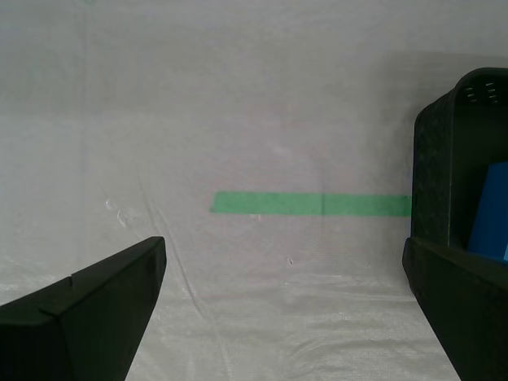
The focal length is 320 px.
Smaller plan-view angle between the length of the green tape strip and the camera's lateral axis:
1°
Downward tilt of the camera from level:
88°
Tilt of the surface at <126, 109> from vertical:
90°
